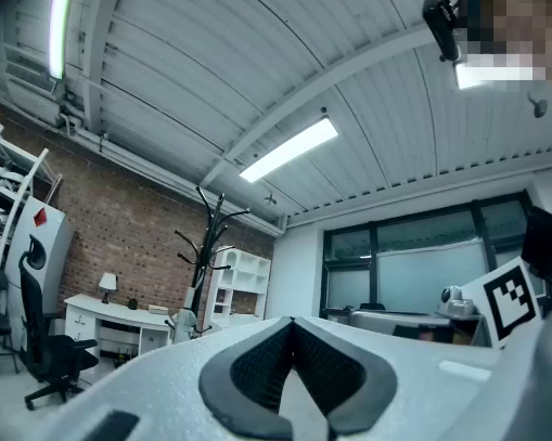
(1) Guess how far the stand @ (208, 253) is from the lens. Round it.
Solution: approximately 0.76 m
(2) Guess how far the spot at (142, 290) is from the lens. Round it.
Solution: approximately 1.81 m
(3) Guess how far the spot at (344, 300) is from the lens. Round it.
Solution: approximately 2.38 m
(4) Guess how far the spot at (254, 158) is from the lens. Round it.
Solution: approximately 2.14 m
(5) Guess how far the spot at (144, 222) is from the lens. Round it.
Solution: approximately 2.05 m
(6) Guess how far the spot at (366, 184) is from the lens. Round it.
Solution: approximately 2.20 m
